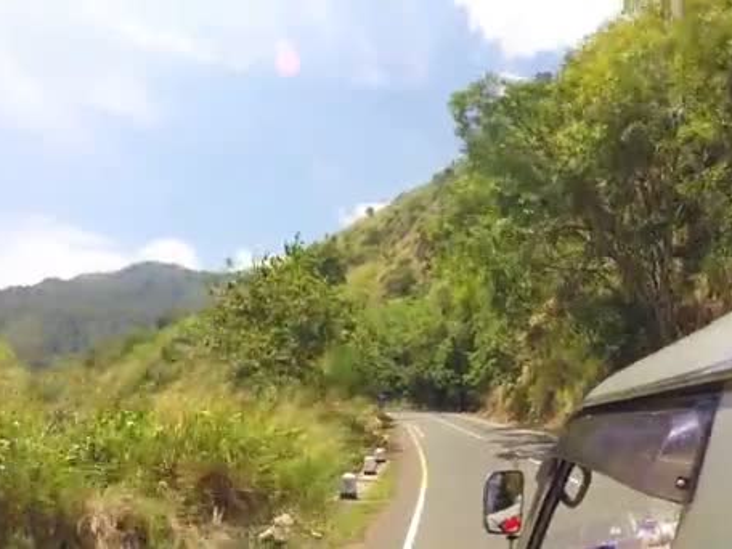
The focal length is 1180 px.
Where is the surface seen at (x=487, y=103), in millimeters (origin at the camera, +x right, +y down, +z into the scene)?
(3385, -4775, 33044)

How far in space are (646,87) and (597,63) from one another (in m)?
3.57

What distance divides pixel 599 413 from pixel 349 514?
52.5 feet

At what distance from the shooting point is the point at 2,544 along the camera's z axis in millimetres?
10492

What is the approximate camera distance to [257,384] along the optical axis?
24459 millimetres

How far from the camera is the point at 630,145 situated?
29489mm

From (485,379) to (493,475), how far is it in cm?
7149

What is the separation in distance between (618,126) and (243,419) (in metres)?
18.3

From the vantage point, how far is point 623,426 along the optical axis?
268cm

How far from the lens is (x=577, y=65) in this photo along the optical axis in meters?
34.1

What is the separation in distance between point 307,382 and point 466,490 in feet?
22.8

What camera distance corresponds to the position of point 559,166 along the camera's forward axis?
30.5 m

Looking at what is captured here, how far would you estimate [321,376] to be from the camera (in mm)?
30301

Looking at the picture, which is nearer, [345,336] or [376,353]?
[345,336]

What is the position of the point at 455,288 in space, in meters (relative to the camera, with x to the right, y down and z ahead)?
(4.59, 0.70, 60.90)

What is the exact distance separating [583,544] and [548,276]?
104 feet

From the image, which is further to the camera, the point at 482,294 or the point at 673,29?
the point at 482,294

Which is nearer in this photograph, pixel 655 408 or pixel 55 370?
pixel 655 408

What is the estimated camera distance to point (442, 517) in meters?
18.7

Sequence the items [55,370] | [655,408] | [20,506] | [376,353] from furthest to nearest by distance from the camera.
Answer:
[376,353]
[55,370]
[20,506]
[655,408]

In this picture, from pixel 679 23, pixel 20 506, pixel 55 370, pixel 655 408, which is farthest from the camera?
pixel 679 23

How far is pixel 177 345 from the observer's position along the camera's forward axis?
111 feet

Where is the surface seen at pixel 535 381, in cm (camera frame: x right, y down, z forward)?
(777, 490, 5429)
